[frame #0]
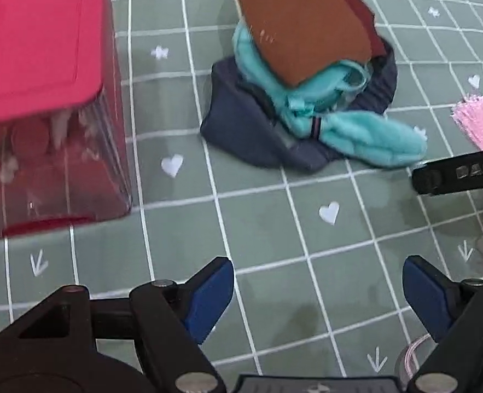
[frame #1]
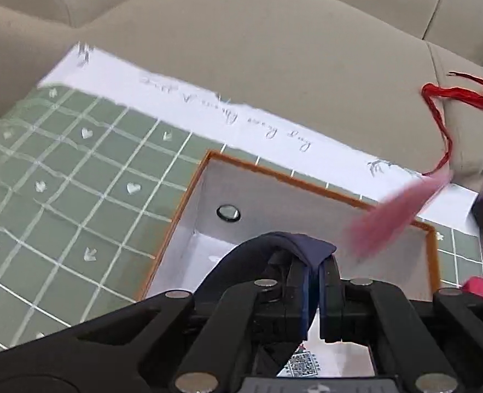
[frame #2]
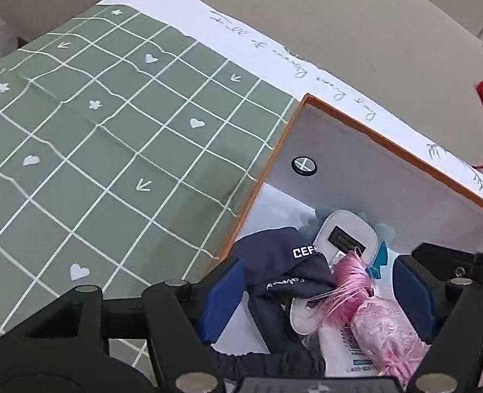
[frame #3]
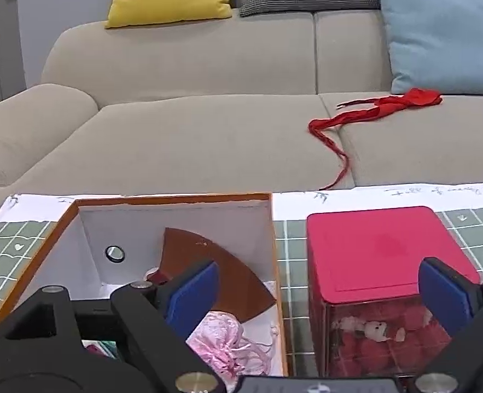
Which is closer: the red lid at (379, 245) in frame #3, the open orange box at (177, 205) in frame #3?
The red lid is closest.
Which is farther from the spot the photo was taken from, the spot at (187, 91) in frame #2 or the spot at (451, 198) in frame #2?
The spot at (187, 91) in frame #2 is the more distant one.
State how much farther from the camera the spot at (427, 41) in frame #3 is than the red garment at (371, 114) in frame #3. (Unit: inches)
It's 7.0 in deeper.
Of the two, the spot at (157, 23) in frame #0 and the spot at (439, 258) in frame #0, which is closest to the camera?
The spot at (439, 258) in frame #0 is closer.
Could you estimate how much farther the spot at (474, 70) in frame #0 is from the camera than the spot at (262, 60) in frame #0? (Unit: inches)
The spot at (474, 70) in frame #0 is farther by 3.1 in.
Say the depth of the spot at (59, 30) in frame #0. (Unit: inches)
I'd say 6.0 in.
